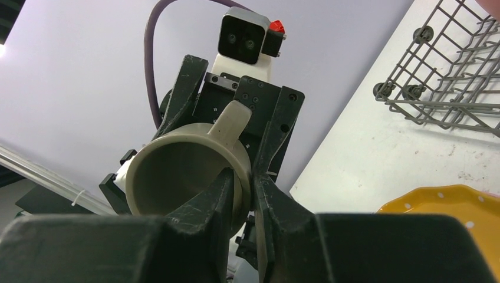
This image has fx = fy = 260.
<question>Which vertical rule-of-thirds line is the yellow white-dotted plate at (455,200) farther from: right or left?</question>
<answer>Left</answer>
<question>Hit the yellow white-dotted plate at (455,200) sideways toward the nearest side edge of the frame. Which way is that, left or right?</question>
<answer>Right</answer>
